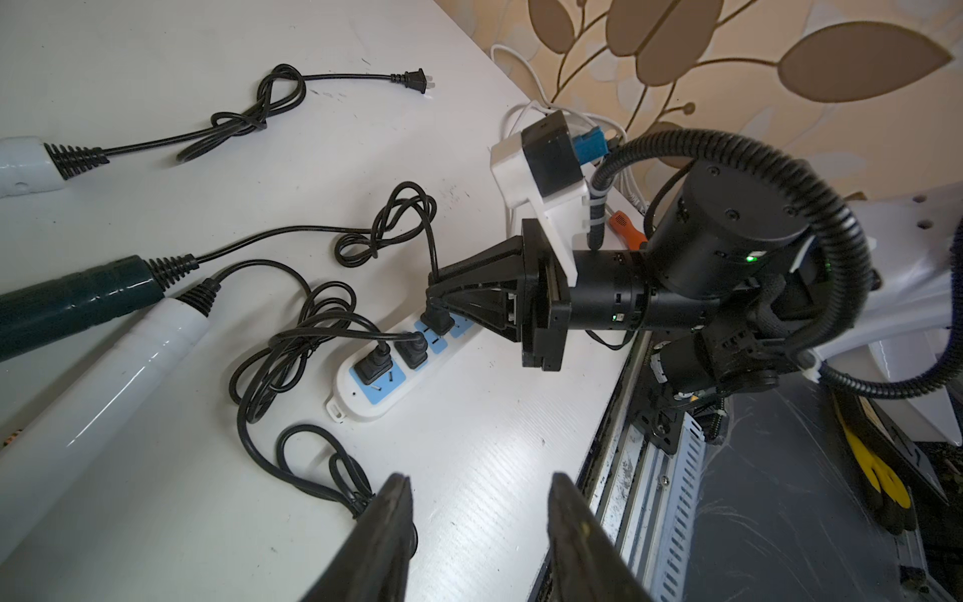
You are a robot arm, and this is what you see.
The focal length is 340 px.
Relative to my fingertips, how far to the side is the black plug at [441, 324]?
3.4 centimeters left
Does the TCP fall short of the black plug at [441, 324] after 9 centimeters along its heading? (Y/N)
Y
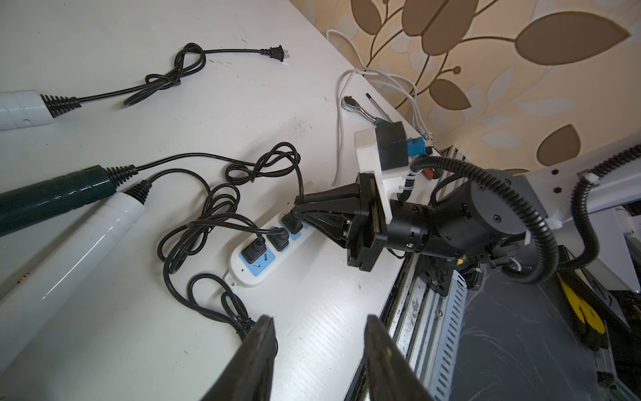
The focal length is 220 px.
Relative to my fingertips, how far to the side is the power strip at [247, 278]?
8.6 centimeters left
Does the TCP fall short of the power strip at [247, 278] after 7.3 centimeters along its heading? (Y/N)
Y
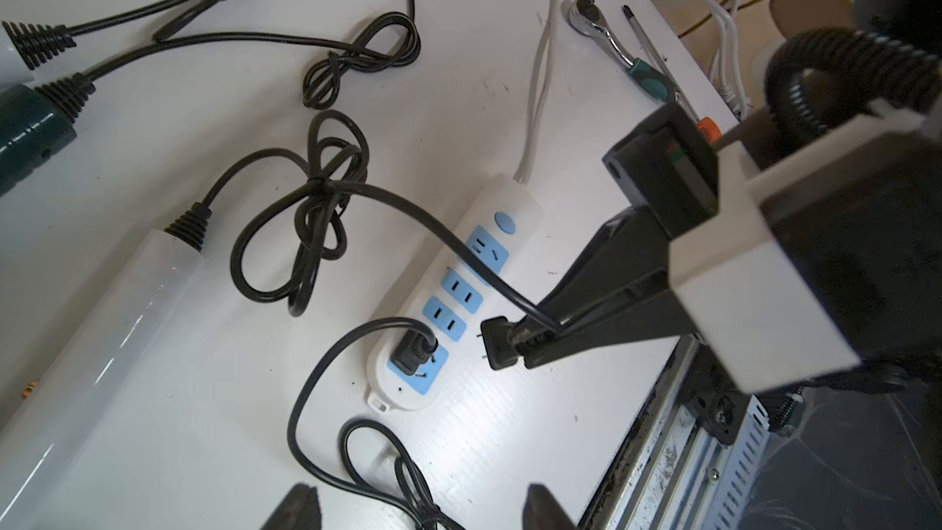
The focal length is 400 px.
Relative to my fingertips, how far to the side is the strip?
2.6 centimeters right
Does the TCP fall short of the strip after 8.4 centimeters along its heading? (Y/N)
Y
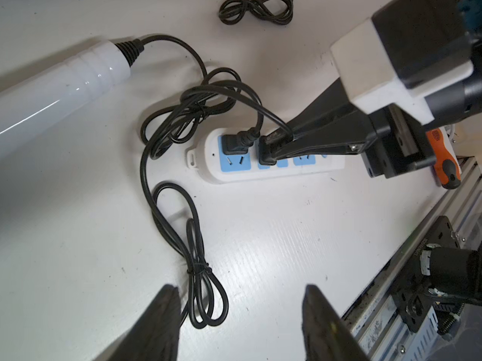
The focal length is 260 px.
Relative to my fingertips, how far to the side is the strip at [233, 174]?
0.7 centimeters left
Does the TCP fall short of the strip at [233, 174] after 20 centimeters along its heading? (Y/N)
N
